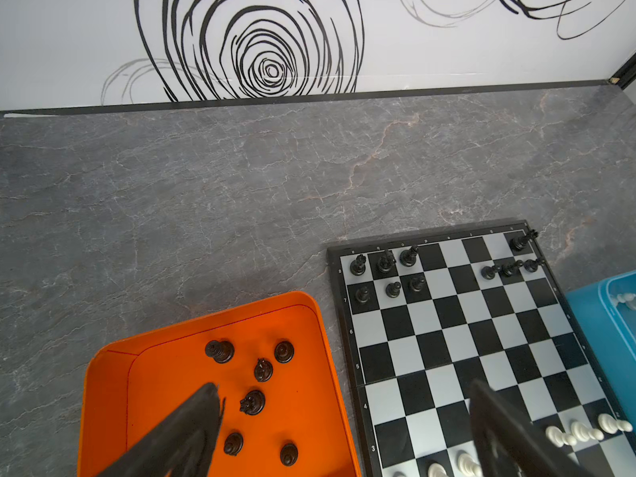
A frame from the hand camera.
Since the board @ x=496, y=331 won't move, the orange tray @ x=150, y=369 must go to the right in the image to meet it.
Taking the black pawn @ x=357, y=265 as reference, the orange tray @ x=150, y=369 appears on the left side in the photo.
